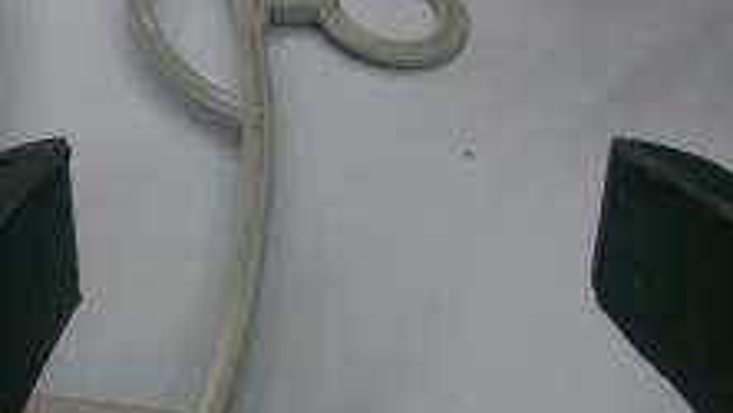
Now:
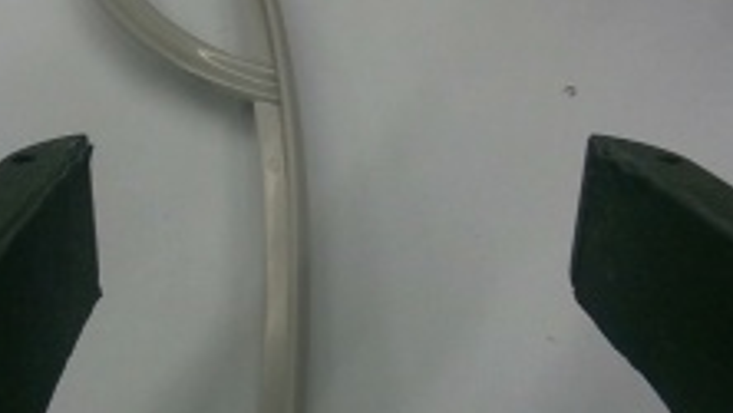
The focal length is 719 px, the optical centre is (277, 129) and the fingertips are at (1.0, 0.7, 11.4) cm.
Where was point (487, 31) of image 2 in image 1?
[415, 108]
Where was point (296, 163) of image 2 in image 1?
[268, 166]
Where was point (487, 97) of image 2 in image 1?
[410, 151]
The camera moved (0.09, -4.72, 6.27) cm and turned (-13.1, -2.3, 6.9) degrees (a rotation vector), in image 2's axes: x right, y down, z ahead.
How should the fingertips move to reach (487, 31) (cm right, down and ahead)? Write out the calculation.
In image 1: (415, 108)
Lens distortion: small
With the camera's turn undone = (415, 108) rotated by (13.1, 2.3, -6.9) degrees = (437, -80)
Parallax in y = -80 - 31 = -111 px
Pixels from centre = -80 - 129 = -209 px
Depth = (focal length × move down - pixels from centre × move ahead) / parallax = (719 × (-4.72) - (-209) × 6.27) / (-111) = (-3393.68 - (-1310.43)) / (-111) = -2083.25 / (-111) = 18.8 cm
Right of the camera = (x - centre x) × depth / focal length = (487 - 277) × 18.8 / 719 = 5.5 cm
Down from the camera = (y - centre y) × depth / focal length = (31 - 129) × 18.8 / 719 = -2.6 cm
From the fingertips = (right, down, depth) - fingertips = (5.5, -2.6, 18.8) - (1.0, 0.7, 11.4) = (4.5, -3.3, 7.4) cm
Between the fingers? no
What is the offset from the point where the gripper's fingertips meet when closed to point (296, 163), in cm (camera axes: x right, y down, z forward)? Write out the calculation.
In image 1: (268, 166)
Lens distortion: small
With the camera's turn undone = (268, 166) rotated by (13.1, 2.3, -6.9) degrees = (292, 0)
Parallax in y = 0 - 163 = -163 px
Pixels from centre = 0 - 129 = -129 px
Depth = (focal length × move down - pixels from centre × move ahead) / parallax = (719 × (-4.72) - (-129) × 6.27) / (-163) = (-3393.68 - (-808.83)) / (-163) = -2584.85 / (-163) = 15.9 cm
Right of the camera = (x - centre x) × depth / focal length = (296 - 277) × 15.9 / 719 = 0.4 cm
Down from the camera = (y - centre y) × depth / focal length = (163 - 129) × 15.9 / 719 = 0.8 cm
From the fingertips = (right, down, depth) - fingertips = (0.4, 0.8, 15.9) - (1.0, 0.7, 11.4) = (-0.6, 0.1, 4.5) cm
Between the fingers? no
